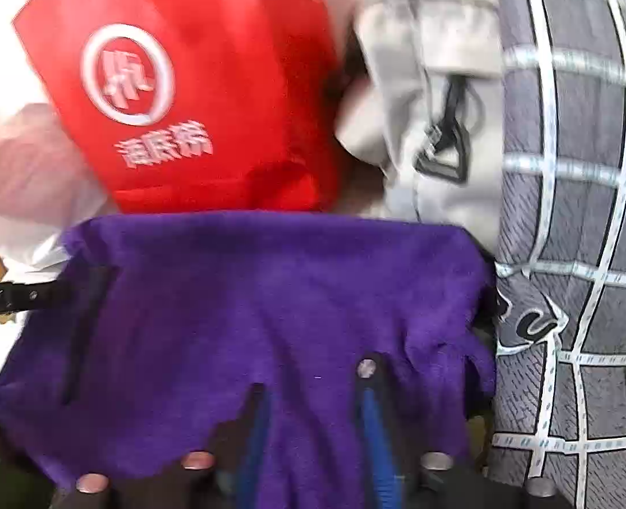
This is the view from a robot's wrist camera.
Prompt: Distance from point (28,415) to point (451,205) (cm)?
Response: 33.7 cm

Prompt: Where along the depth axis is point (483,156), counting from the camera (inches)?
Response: 6.8 in

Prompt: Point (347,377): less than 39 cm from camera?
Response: Yes

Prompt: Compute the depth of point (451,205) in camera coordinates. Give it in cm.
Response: 19.7 cm

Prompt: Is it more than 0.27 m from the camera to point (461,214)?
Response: No

